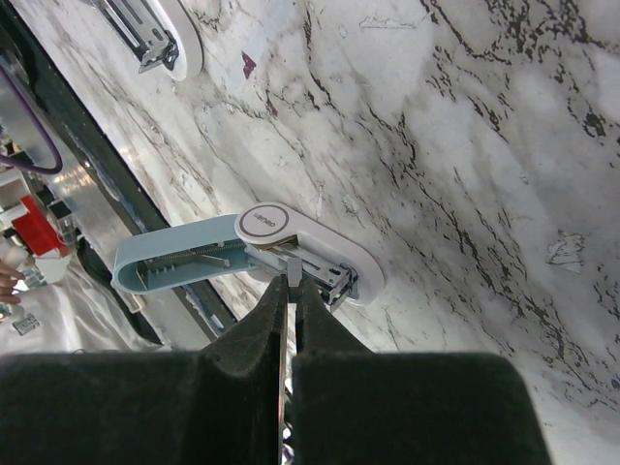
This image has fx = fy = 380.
| the surface at (75, 227) depth estimate | 86 centimeters |
| the surface at (584, 318) depth estimate | 10 centimeters |
| the surface at (25, 68) depth estimate | 34 centimeters |
| the surface at (549, 191) depth estimate | 9 centimeters |
